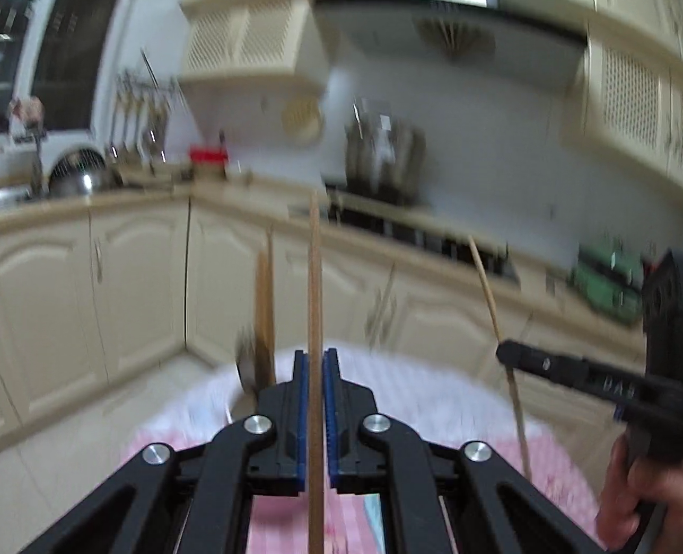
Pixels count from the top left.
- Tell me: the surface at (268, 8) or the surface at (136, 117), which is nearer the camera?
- The surface at (268, 8), it seems.
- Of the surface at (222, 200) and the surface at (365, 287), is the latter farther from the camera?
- No.
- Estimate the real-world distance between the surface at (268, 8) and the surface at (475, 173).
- About 1163 mm apart.
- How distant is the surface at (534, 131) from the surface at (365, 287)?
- It comes to 980 mm.
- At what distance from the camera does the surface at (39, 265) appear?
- I'd say 631 mm.
